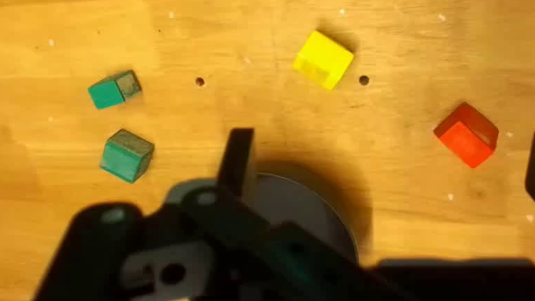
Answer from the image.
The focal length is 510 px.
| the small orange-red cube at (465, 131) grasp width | 4.6 cm |
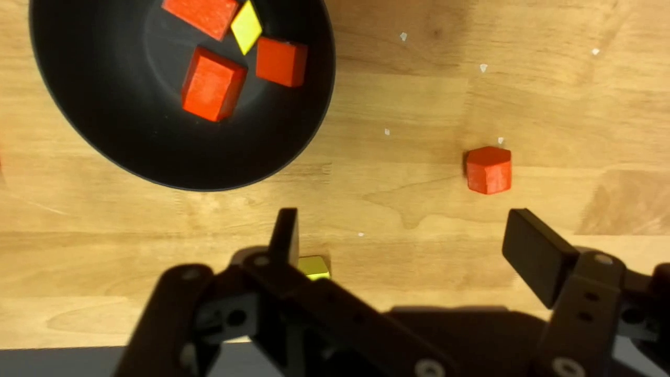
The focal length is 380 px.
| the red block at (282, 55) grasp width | 3.5 cm |
